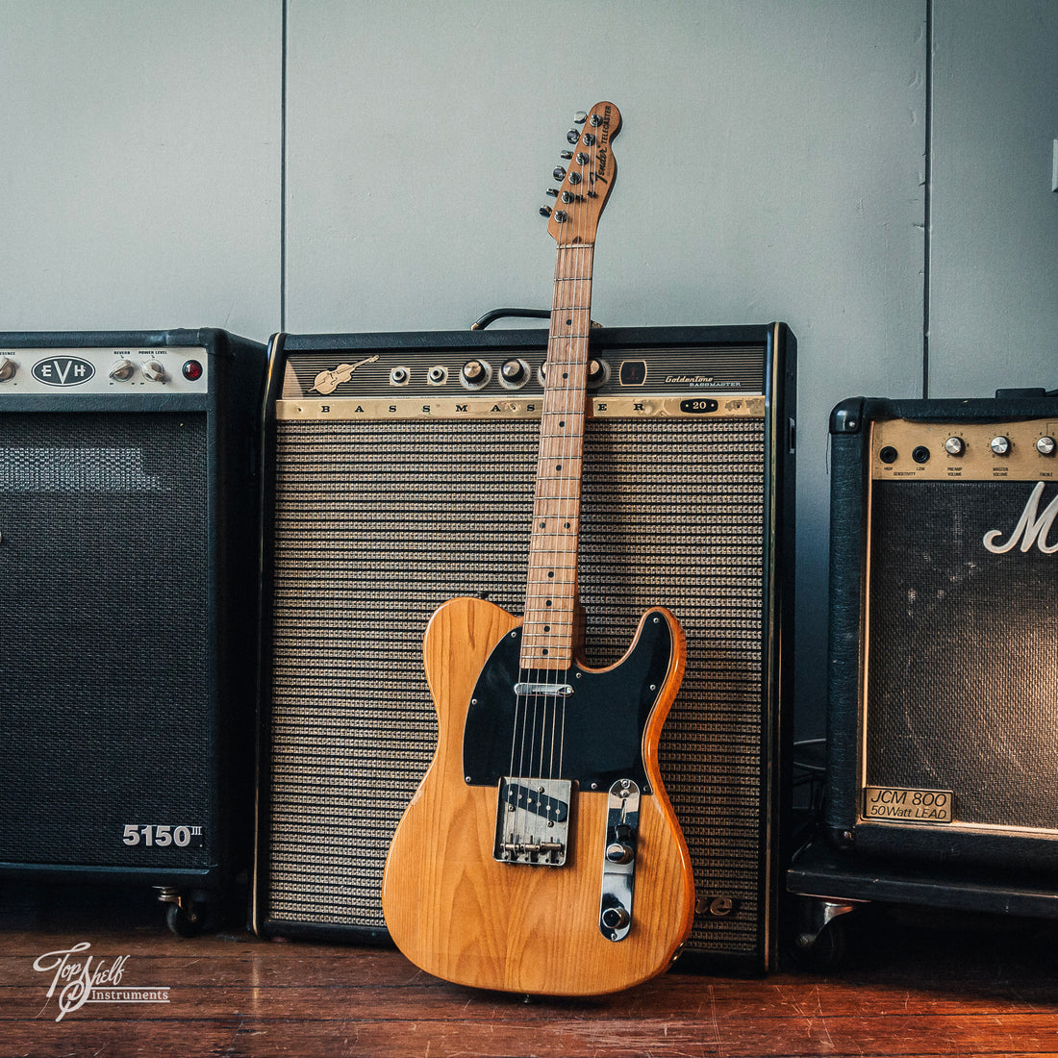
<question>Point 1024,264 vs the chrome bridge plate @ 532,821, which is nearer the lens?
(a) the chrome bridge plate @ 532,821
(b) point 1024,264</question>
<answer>(a)</answer>
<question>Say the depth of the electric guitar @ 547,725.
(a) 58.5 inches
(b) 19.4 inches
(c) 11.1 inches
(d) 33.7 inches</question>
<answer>(a)</answer>
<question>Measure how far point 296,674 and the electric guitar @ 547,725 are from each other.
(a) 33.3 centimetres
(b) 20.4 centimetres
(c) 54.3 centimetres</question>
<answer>(a)</answer>
